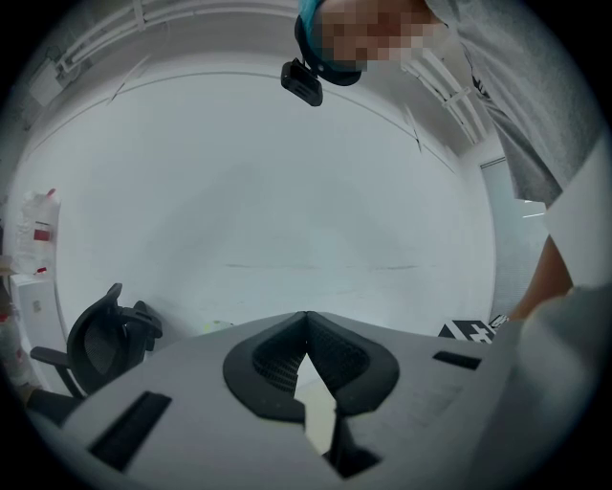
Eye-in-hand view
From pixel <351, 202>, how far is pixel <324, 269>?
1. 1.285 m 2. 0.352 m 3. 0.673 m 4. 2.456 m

2

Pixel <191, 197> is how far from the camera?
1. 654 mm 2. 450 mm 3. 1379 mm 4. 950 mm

2

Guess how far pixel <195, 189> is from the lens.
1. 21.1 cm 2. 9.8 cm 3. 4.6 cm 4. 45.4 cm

4

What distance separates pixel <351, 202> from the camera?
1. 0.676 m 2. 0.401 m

1

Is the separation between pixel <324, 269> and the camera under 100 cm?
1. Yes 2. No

1

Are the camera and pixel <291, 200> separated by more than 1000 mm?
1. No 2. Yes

1

